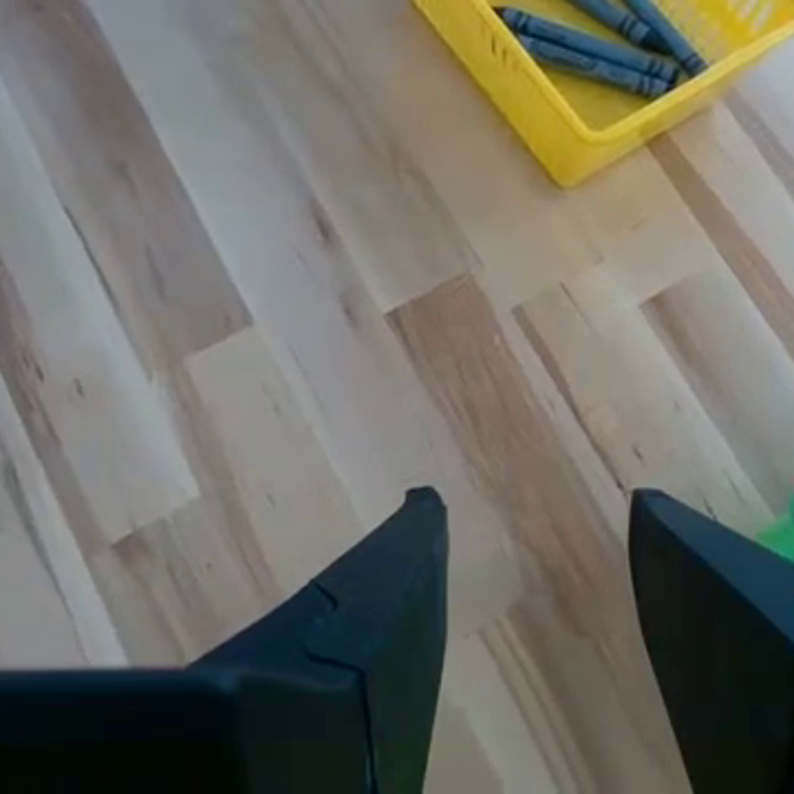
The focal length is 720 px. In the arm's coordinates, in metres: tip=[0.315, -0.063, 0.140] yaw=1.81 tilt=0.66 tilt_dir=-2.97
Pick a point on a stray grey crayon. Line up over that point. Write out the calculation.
Stray grey crayon: pixel (636, 36)
Spot straight below the gripper: (488, 574)
Offset right in the picture ≈ 0.064 m
Offset up in the picture ≈ 0.230 m
Picture right, in the arm's axes = (cos(yaw), sin(yaw)) = (cos(1.81), sin(1.81)) = (-0.237, 0.972)
Picture up, in the arm's axes = (-sin(yaw), cos(yaw)) = (-0.972, -0.237)
Move = offset right · picture right + offset up · picture up = 0.064 · (-0.237, 0.972) + 0.230 · (-0.972, -0.237) = (-0.239, 0.008) m
Target = tip + move = (0.315, -0.063) + (-0.239, 0.008) = (0.076, -0.055) m
Distance to move = √((-0.239)² + 0.008²) = 0.239 m
Lined up already (within 0.02 m)? 0.239 ≥ 0.02, so no
